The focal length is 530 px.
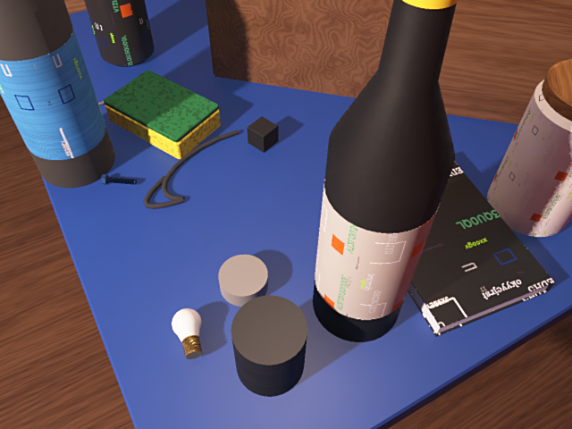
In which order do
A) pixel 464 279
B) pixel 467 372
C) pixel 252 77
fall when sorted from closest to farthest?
pixel 467 372, pixel 464 279, pixel 252 77

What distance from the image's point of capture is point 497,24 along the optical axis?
0.52 meters

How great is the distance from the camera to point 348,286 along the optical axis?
0.38 meters

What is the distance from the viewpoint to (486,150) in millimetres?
584

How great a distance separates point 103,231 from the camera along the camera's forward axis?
1.663 ft

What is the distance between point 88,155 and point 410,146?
353mm

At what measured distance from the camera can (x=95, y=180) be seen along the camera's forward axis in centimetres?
54.6

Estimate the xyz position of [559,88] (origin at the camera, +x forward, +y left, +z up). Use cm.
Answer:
(40.9, -21.4, 9.9)

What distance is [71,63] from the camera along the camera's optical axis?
0.45 metres

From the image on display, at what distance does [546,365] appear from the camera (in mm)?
1107

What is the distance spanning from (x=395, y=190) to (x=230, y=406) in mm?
220

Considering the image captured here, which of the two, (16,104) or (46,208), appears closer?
(16,104)

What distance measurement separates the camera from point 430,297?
1.465 ft

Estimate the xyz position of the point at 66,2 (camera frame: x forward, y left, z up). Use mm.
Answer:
(885, 361, 350)

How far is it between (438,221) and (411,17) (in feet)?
0.95

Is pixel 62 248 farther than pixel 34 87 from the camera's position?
Yes

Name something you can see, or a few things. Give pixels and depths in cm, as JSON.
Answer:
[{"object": "jar", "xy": [564, 144], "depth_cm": 41.7}, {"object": "cap", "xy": [243, 279], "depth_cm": 45.5}, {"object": "sponge", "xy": [163, 113], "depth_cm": 56.8}]

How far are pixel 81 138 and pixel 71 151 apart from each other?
0.02 m
